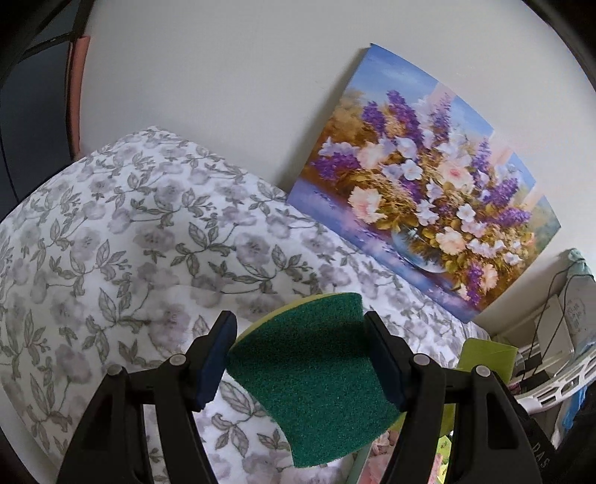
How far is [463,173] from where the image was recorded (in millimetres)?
338

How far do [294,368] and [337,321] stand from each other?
3.2 cm

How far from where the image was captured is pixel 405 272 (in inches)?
19.53

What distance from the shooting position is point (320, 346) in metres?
0.106

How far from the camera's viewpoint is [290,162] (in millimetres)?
501

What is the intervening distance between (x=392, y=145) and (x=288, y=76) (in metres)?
0.263

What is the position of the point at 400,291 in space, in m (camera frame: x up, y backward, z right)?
(-0.080, -0.474, 0.232)

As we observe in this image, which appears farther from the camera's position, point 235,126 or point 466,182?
point 235,126

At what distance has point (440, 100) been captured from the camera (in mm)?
284

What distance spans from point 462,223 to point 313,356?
0.458m

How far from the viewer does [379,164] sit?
1.306 ft

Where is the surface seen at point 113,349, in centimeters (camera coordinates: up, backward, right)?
(-12.1, -20.5, -23.7)

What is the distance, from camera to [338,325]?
0.360 feet

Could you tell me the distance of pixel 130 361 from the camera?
0.686ft

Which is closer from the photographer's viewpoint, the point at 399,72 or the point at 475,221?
the point at 399,72

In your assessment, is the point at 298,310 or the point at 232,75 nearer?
the point at 298,310

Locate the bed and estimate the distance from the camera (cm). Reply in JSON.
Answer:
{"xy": [112, 242], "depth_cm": 28.6}

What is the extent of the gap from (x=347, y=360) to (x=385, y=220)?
0.402m
